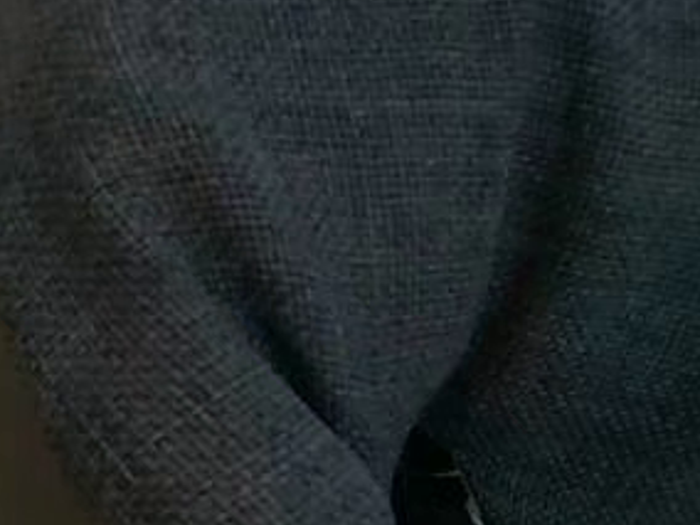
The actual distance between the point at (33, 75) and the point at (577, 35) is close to 45mm.
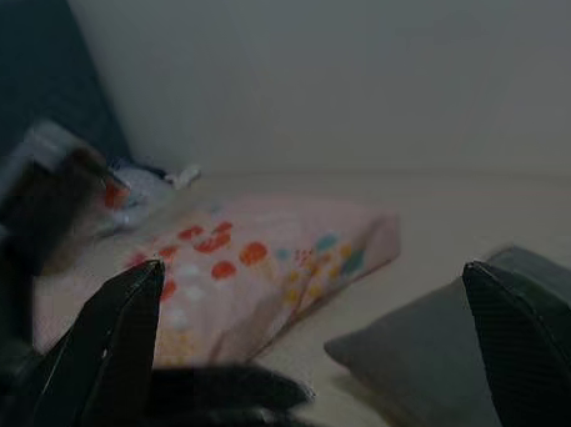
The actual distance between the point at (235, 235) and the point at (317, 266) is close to 109mm.
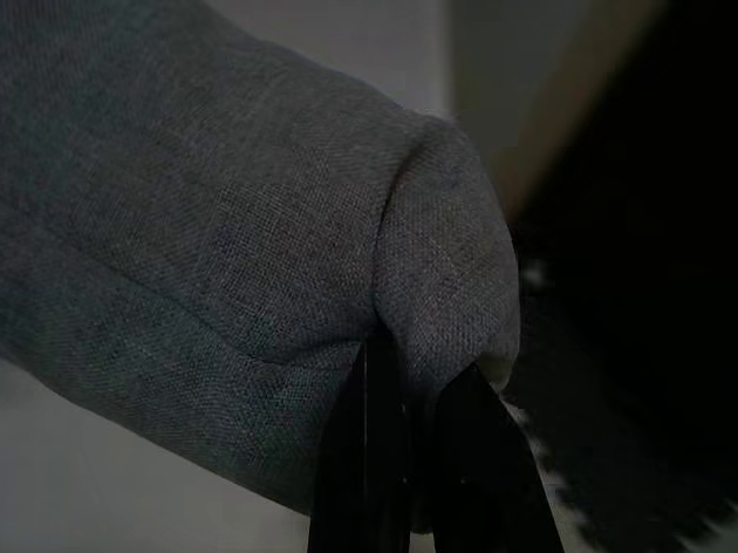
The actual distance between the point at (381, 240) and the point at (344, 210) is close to 9mm.
